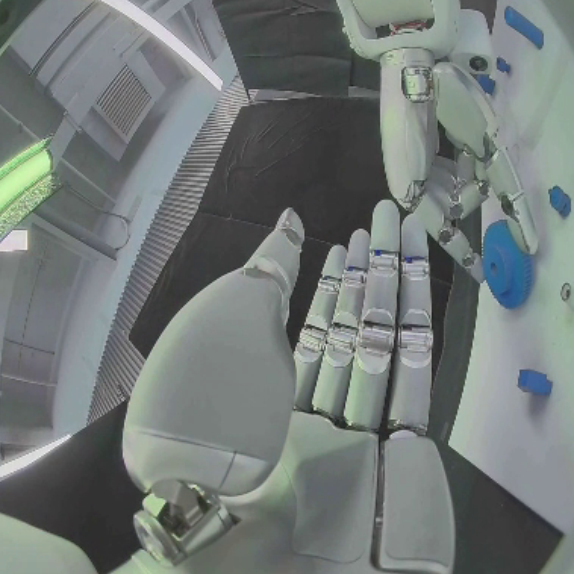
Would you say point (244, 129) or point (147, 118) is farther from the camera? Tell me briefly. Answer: point (147, 118)
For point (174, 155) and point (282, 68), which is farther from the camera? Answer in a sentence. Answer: Point (174, 155) is the farther one.
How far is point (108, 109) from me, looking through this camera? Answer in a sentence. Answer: I'd estimate 1.26 meters.
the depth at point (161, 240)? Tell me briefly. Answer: Somewhere near 1.27 meters.
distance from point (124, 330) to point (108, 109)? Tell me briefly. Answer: Around 1.76 meters.
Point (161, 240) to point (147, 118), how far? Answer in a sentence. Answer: The distance is about 1.44 meters.
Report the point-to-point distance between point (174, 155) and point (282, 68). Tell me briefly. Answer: Roughly 1.09 meters in a straight line.
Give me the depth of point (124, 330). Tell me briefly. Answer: 1.15 meters.
